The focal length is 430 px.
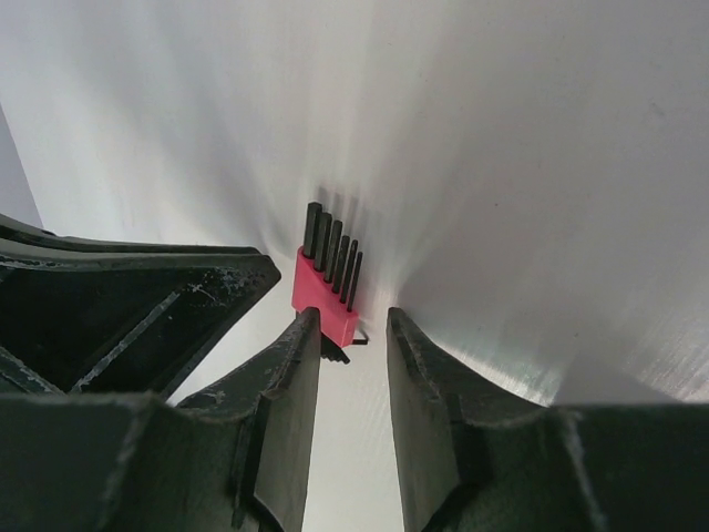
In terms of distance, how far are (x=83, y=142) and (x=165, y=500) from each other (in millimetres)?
303

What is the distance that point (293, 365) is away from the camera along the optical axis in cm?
9.4

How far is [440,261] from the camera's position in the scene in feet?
0.421

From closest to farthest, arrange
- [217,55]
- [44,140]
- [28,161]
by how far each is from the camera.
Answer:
[217,55] < [44,140] < [28,161]

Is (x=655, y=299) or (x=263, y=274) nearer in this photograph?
(x=655, y=299)

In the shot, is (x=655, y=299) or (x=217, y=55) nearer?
(x=655, y=299)

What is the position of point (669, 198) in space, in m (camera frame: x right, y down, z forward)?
(0.062, -0.013, 0.086)

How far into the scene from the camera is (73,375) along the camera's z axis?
0.139 m

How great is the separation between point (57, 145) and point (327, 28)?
0.281 m

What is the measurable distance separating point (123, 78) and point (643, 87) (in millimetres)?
219

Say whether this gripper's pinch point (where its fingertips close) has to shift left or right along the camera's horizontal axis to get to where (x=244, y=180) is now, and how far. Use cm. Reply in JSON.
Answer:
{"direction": "left", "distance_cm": 4.5}

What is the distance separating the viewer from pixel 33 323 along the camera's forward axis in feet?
0.435

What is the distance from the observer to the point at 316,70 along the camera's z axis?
0.131m

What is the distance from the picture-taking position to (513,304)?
118 millimetres

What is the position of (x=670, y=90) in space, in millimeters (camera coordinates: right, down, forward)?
(58, -32, 79)

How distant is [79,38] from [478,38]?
0.730ft

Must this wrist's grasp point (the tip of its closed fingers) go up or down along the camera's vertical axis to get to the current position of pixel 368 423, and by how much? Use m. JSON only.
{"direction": "down", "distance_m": 0.052}

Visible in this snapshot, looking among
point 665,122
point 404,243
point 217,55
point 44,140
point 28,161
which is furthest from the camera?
point 28,161

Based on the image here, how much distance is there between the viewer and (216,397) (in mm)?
74

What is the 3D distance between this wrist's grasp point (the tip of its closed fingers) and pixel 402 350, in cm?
4.9

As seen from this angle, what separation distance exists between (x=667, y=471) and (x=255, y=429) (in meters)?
0.039

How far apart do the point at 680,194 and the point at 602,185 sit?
0.55 inches

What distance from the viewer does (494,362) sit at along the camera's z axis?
0.130 m

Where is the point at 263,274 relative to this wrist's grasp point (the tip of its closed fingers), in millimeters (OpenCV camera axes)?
(-35, -14, 18)

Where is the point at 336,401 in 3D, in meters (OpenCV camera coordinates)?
(-0.010, 0.062, 0.197)

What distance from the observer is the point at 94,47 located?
8.47 inches

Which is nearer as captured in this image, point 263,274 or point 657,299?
point 657,299
